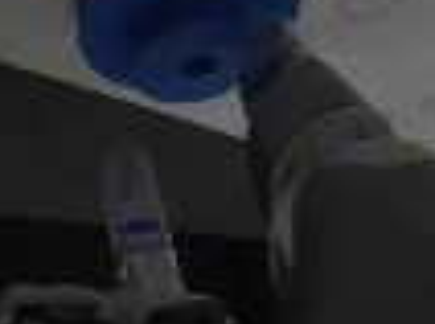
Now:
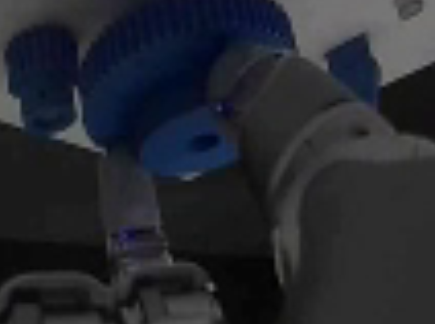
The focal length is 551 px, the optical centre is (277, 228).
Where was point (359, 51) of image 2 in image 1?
out of view
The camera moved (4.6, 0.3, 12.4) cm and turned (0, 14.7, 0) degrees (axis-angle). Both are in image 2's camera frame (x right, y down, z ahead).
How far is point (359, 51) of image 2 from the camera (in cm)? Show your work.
In image 1: out of view, so can't triangulate
Estimated depth ~ 22.1 cm
